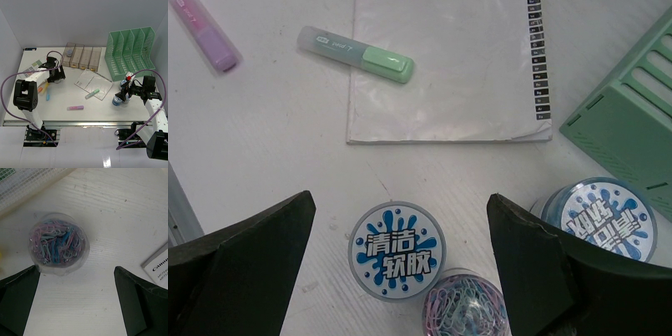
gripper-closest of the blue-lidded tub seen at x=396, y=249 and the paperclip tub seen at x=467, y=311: the blue-lidded tub
